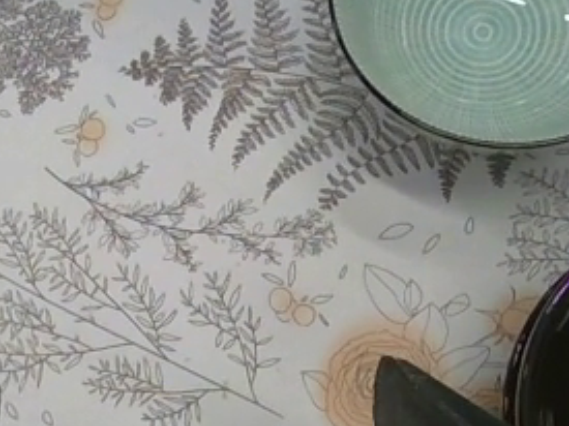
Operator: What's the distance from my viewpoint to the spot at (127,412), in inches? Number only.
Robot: 11.8
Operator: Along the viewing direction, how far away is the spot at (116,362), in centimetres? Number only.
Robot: 30.5
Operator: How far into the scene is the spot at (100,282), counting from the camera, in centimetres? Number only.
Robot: 31.3
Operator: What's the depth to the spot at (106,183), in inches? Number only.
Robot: 12.7
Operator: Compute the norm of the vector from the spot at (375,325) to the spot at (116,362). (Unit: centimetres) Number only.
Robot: 9.8
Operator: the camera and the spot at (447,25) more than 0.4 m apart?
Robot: No
